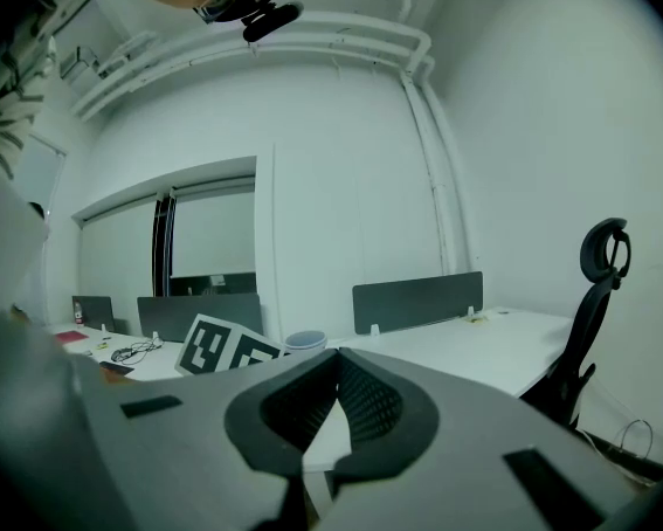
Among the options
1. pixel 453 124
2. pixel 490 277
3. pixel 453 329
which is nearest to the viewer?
pixel 453 329

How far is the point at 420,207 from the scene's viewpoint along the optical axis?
99.5 cm

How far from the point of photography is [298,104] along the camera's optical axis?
37.56 inches

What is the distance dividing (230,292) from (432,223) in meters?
1.32

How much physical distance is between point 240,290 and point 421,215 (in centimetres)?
120.3

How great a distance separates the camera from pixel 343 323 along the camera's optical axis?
0.91m

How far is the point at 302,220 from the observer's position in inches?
36.00

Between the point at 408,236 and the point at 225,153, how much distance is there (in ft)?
3.98

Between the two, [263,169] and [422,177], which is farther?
[422,177]

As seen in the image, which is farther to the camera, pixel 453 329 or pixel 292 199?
pixel 292 199

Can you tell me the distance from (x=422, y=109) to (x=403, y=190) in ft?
2.52

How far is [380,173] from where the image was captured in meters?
0.98

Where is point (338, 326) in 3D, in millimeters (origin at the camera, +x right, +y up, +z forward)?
(35, -322, 903)

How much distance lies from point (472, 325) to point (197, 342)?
1.02 meters

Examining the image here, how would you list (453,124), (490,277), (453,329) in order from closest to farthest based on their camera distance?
(453,329), (490,277), (453,124)

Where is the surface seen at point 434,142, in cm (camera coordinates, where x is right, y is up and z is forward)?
(70.6, 86.0, 97.3)

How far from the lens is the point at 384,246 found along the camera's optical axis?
955mm

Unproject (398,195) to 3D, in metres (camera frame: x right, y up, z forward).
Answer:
(0.397, 0.418, 0.982)

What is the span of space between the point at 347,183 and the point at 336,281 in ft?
1.83

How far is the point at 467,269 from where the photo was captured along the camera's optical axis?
0.97 meters

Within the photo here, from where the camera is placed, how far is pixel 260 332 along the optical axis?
0.77 metres

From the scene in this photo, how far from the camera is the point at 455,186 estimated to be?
1007 millimetres

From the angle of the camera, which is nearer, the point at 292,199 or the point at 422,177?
the point at 292,199
